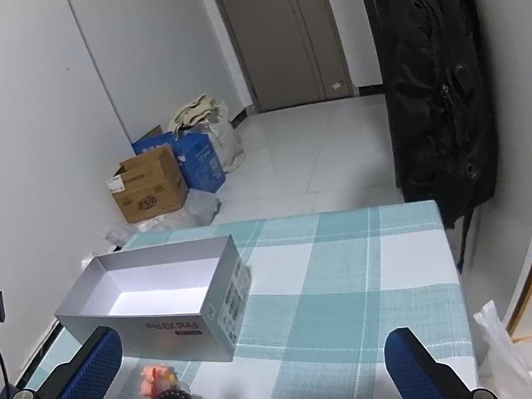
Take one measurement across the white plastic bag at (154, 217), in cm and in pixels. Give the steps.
True span ≈ 48.2 cm
Edges: (109, 229), (219, 201)
Span in the image = √((219 − 109)² + (229 − 201)²) = 114 px
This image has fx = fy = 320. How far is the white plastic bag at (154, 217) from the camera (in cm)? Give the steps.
Distance = focal length × true span ÷ span in the image = 320 × 48.2 ÷ 114 = 135.3 cm
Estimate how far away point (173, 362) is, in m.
0.263
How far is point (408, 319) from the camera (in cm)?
22.0
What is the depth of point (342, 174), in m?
1.302
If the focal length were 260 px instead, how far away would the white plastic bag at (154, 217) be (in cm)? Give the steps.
Distance = focal length × true span ÷ span in the image = 260 × 48.2 ÷ 114 = 109.9 cm
